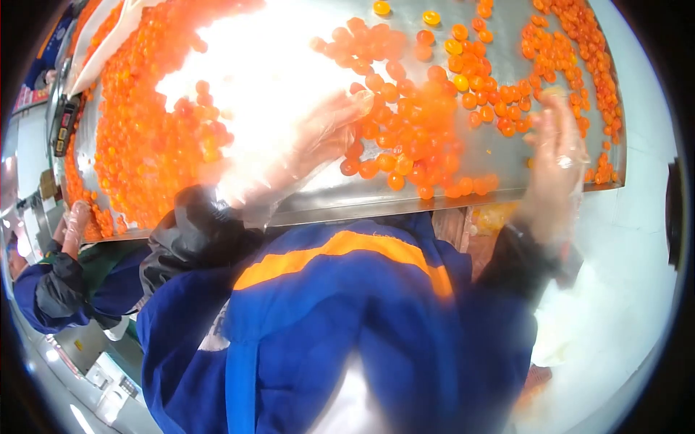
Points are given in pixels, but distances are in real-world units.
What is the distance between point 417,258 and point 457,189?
154mm

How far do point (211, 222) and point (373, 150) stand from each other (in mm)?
229

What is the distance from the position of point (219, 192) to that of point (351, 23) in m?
0.285

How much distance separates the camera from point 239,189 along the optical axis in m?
0.216

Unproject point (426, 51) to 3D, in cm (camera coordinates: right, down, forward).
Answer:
(12.2, -23.1, 23.9)

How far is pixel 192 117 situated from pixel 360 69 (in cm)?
28.2

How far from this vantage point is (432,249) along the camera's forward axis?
0.270 meters

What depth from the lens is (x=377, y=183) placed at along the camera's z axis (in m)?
0.320

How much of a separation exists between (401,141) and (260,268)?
23.8 cm

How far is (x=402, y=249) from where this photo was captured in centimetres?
22.2

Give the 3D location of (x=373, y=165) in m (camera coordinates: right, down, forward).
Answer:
(0.046, -0.068, 0.307)

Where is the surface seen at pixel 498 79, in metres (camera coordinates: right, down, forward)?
(0.248, -0.213, 0.239)

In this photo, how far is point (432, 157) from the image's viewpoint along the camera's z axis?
0.953 ft

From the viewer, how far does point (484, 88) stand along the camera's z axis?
241mm

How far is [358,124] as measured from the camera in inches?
11.47

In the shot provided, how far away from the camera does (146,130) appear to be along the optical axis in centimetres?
30.9

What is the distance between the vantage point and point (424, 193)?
0.311 metres
